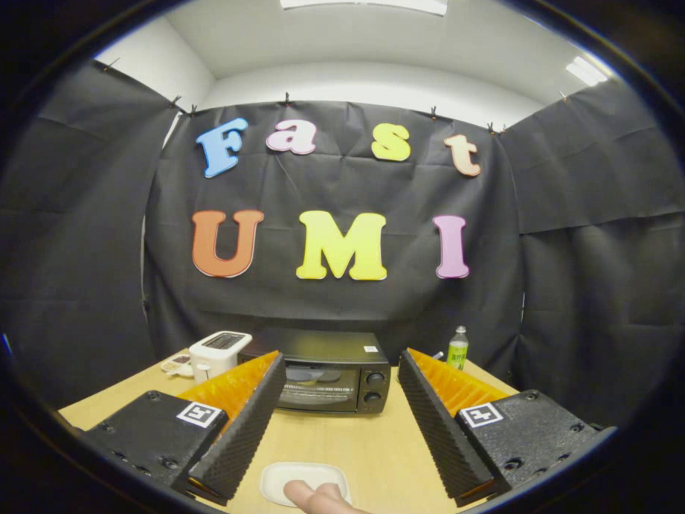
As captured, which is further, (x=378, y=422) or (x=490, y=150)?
(x=490, y=150)

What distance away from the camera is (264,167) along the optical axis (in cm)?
98.6

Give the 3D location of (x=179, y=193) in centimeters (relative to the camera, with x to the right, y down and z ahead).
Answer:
(-75.7, -35.1, 91.5)

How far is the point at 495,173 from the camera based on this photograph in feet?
3.359

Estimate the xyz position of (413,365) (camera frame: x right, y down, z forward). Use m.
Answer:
(0.039, 0.069, 0.118)

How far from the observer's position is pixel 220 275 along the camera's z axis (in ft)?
2.825

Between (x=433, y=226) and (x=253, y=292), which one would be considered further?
(x=433, y=226)

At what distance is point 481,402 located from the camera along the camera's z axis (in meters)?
0.071

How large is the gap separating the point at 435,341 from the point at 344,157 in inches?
39.19

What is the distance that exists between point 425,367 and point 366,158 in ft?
3.594

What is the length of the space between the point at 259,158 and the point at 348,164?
0.410 m

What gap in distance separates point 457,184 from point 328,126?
2.316 feet

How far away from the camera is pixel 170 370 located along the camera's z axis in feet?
1.690

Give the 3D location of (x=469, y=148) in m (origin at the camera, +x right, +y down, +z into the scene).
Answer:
(0.681, -0.683, 1.065)

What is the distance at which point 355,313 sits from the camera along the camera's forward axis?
86.1 cm

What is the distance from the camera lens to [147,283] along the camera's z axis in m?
0.828

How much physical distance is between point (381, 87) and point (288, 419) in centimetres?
183.3

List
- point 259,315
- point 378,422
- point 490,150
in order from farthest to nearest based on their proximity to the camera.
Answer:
point 490,150, point 259,315, point 378,422

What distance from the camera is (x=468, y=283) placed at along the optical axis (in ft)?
3.051

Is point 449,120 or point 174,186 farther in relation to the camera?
point 449,120

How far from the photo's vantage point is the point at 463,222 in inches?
37.99

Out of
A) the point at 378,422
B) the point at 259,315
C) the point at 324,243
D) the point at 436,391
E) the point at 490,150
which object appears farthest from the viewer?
the point at 490,150

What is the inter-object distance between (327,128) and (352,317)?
1011 millimetres
